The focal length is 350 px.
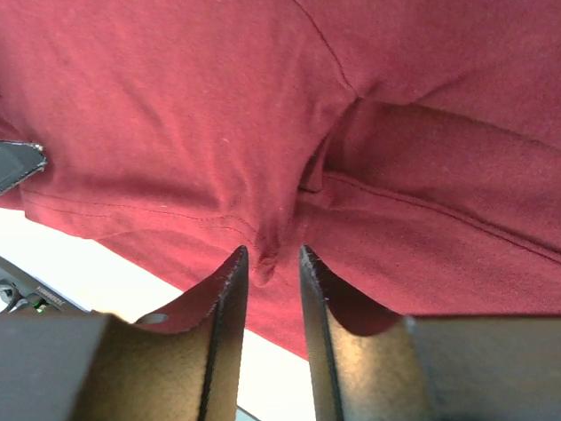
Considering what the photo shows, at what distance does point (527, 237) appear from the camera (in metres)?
0.111

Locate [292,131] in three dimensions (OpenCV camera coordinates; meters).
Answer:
(0.004, -0.029, 0.124)

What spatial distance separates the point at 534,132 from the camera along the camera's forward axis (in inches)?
3.72

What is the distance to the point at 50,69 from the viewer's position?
0.563 ft

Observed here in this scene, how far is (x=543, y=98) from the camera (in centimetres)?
8.9

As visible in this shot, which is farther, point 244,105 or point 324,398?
point 244,105

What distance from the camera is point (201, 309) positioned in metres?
0.082

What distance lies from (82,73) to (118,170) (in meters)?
0.050

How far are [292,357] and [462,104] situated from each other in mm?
168

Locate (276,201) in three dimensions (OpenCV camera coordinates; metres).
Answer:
(-0.002, -0.004, 0.140)

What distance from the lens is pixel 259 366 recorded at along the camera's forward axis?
9.12 inches

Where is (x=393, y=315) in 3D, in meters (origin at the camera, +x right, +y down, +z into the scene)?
(0.025, 0.023, 0.076)

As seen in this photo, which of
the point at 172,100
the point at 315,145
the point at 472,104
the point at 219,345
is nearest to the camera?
the point at 219,345

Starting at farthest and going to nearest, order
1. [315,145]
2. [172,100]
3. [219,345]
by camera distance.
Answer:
[172,100], [315,145], [219,345]

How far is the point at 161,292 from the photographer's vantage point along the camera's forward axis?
243mm

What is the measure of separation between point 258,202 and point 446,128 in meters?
0.075

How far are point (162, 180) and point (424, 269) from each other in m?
0.125

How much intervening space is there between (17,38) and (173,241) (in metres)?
0.129

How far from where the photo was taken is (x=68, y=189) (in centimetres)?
19.9

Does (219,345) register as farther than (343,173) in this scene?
No

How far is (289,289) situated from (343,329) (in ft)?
0.368

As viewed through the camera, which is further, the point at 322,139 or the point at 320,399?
the point at 322,139

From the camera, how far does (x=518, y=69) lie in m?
0.088
